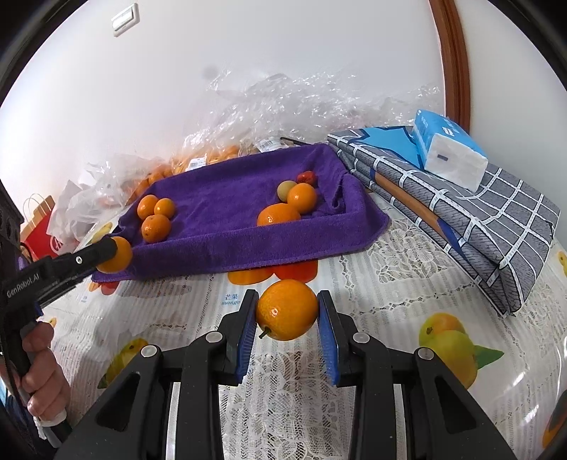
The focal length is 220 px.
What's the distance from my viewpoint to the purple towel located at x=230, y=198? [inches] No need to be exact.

12 inches

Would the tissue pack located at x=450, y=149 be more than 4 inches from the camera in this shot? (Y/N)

Y

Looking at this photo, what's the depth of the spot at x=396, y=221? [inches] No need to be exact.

8 inches

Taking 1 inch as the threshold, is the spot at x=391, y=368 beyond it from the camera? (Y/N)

Y

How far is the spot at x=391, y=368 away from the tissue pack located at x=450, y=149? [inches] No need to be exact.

10 inches

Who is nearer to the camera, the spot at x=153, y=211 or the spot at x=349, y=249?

the spot at x=349, y=249

